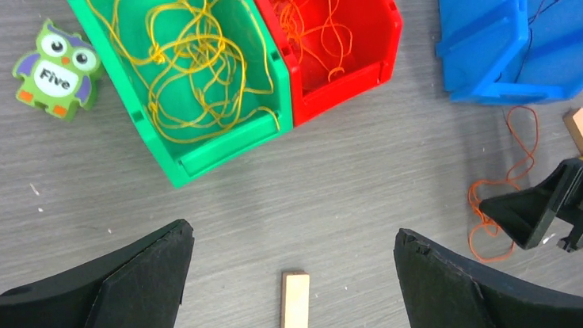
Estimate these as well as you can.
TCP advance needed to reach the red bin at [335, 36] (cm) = 28
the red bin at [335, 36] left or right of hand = right
